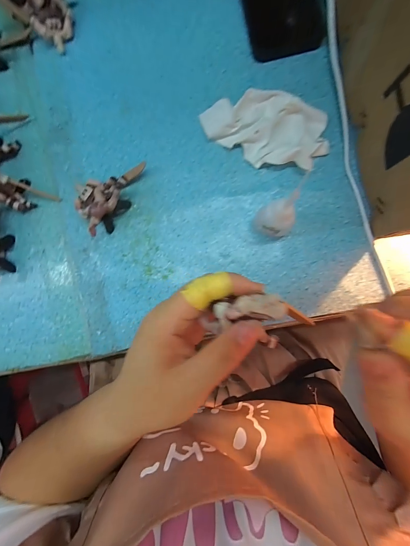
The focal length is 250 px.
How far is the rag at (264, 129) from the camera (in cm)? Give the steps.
Edge pixels: (199, 119), (327, 124)
Physical size ≈ 12.9 cm
Size in the image = √((327 - 199)² + (124 - 119)²) = 128 px
Distance from the camera = focal length × physical size / size in the image = 250 × 12.9 / 128 = 25.2 cm
